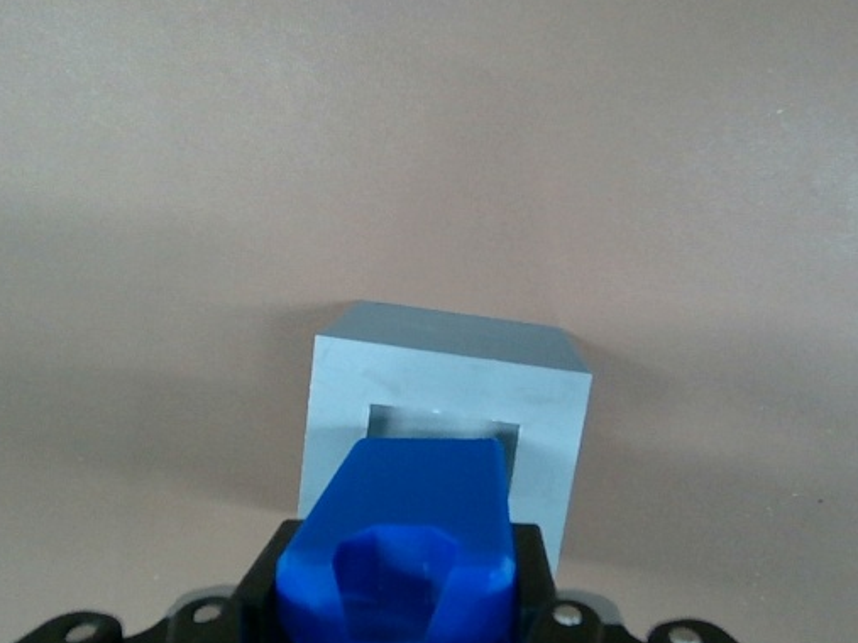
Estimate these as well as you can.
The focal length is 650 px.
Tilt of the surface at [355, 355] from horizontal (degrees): 5
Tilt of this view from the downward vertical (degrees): 11
